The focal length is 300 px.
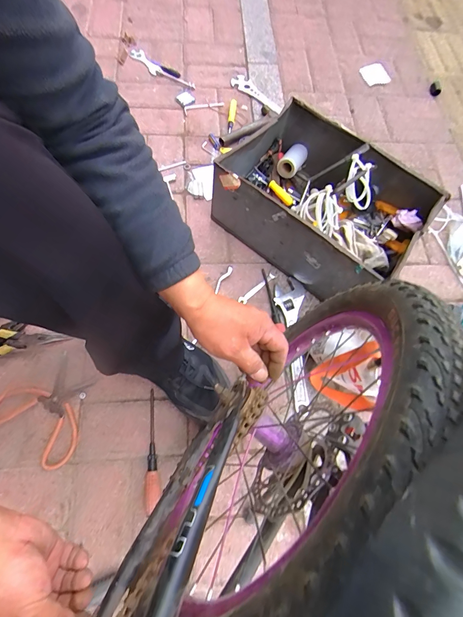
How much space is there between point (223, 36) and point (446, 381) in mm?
1207

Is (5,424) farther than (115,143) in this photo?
Yes

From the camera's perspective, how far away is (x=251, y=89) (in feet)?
2.986

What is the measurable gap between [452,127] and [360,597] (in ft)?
3.886

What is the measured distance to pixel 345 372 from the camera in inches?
19.78

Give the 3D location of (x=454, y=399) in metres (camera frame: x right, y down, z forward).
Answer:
(0.128, 0.052, 0.179)

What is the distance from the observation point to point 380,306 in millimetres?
316

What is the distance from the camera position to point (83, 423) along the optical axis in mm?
555

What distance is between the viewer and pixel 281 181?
2.486 ft

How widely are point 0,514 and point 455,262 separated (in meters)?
0.946

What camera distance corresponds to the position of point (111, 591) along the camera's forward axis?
0.882 feet

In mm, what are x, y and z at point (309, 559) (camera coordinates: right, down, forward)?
(41, 132, 161)

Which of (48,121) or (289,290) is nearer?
(48,121)

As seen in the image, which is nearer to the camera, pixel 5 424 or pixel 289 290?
pixel 5 424

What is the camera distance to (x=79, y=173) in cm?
28.3

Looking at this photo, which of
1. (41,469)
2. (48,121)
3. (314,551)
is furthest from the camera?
(41,469)

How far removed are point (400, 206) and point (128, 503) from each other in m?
0.813

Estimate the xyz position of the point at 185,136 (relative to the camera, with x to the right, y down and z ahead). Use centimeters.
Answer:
(-12.8, -47.5, 82.9)

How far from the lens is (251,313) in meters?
0.357

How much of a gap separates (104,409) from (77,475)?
11.6 centimetres

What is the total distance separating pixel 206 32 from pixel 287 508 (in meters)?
1.292

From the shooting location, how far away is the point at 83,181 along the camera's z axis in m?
0.285

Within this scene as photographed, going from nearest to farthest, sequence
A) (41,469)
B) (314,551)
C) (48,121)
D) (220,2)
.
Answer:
(314,551)
(48,121)
(41,469)
(220,2)
